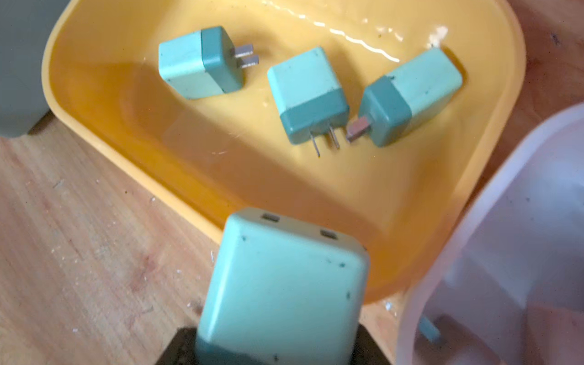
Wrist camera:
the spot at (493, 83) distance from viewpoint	15 cm
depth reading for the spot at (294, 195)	21 cm
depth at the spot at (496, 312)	18 cm
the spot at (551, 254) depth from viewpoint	18 cm
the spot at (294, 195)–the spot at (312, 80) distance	7 cm
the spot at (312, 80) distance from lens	19 cm
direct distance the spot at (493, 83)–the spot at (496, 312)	11 cm
